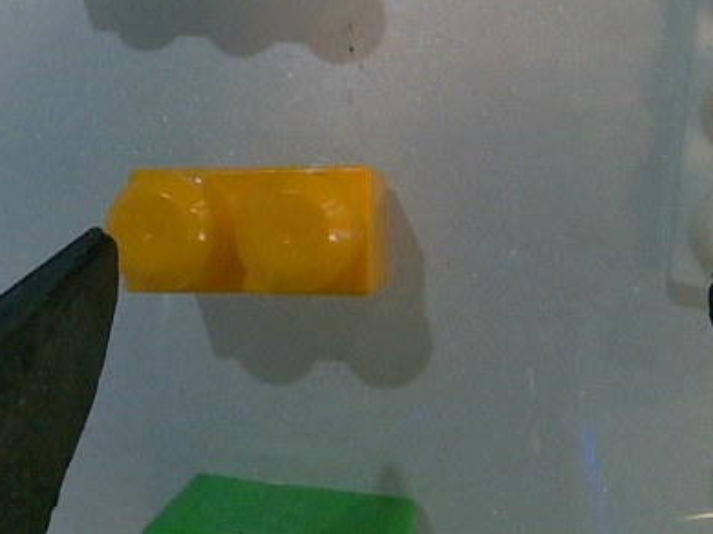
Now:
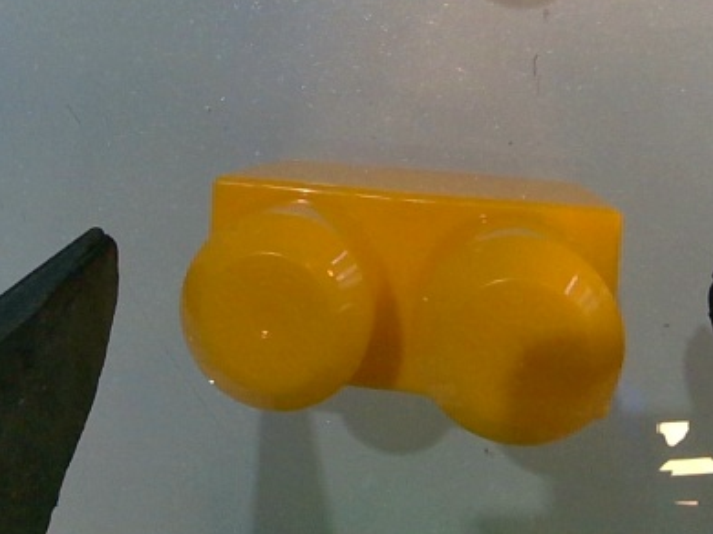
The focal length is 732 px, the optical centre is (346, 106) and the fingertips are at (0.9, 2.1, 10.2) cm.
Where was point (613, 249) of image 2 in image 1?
[366, 190]
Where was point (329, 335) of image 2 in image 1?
[188, 238]
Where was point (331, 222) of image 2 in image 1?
[199, 186]
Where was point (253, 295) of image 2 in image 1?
[142, 217]
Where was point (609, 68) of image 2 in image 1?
[402, 98]
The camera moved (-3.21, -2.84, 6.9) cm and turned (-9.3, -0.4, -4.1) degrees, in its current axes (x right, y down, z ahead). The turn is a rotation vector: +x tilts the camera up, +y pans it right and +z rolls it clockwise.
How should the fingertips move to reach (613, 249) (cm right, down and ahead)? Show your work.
In image 1: (366, 190)
Lens distortion: small
Without the rotation = (366, 190) rotated by (9.3, 0.4, 4.1) degrees = (369, 72)
Parallax in x = 369 − 613 = -244 px
Pixels from centre = 369 − 346 = 23 px
Depth = (focal length × move right − pixels from centre × move ahead) ÷ parallax = (732 × (-3.21) − 23 × 6.9) ÷ (-244) = (-2349.72 − 158.7) ÷ (-244) = -2508.42 ÷ (-244) = 10.3 cm
Right of the camera = (x − centre x) × depth ÷ focal length = (613 − 346) × 10.3 ÷ 732 = 3.8 cm
Down from the camera = (y − centre y) × depth ÷ focal length = (249 − 106) × 10.3 ÷ 732 = 2.0 cm
Offset = (right, down, depth) − fingertips = (3.8, 2.0, 10.3) − (0.9, 2.1, 10.2) = (2.9, -0.1, 0.1) cm
Would the fingertips close on that exact spot? maybe
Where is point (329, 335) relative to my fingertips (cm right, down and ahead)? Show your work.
In image 1: (188, 238)
Lens distortion: small
Without the rotation = (188, 238) rotated by (9.3, 0.4, 4.1) degrees = (191, 107)
Parallax in y = 107 − 335 = -228 px
Pixels from centre = 107 − 106 = 1 px
Depth = (focal length × move down − pixels from centre × move ahead) ÷ parallax = (732 × (-2.84) − 1 × 6.9) ÷ (-228) = (-2078.88 − 6.9) ÷ (-228) = -2085.78 ÷ (-228) = 9.1 cm
Right of the camera = (x − centre x) × depth ÷ focal length = (329 − 346) × 9.1 ÷ 732 = -0.2 cm
Down from the camera = (y − centre y) × depth ÷ focal length = (335 − 106) × 9.1 ÷ 732 = 2.8 cm
Offset = (right, down, depth) − fingertips = (-0.2, 2.8, 9.1) − (0.9, 2.1, 10.2) = (-1.1, 0.7, -1.1) cm
Would the fingertips close on that exact spot? yes
